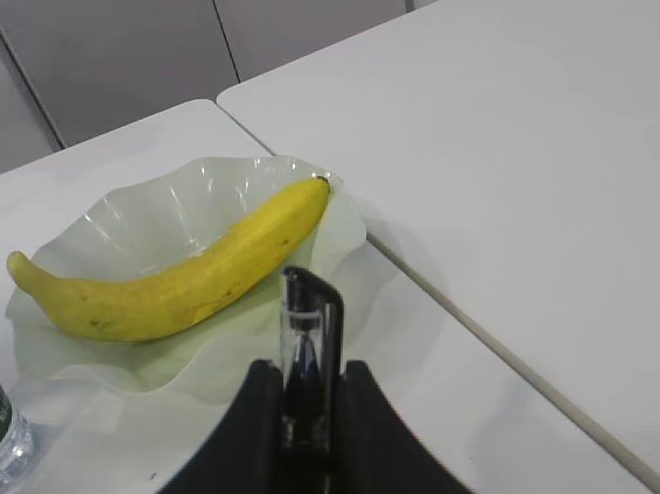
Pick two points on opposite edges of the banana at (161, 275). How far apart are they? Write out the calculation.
Physical size ~ 16.0 cm
Opposite edges: (40, 306), (302, 241)
Apparent size = sqrt((302 - 40)**2 + (306 - 241)**2) = 270 px
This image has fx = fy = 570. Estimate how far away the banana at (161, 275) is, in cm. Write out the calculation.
Distance from the camera = focal length * physical size / apparent size = 570 * 16.0 / 270 = 33.8 cm
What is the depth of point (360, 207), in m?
0.444
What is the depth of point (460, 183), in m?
0.437
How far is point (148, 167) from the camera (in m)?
0.592
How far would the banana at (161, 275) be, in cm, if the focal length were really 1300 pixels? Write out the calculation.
Distance from the camera = focal length * physical size / apparent size = 1300 * 16.0 / 270 = 77.0 cm
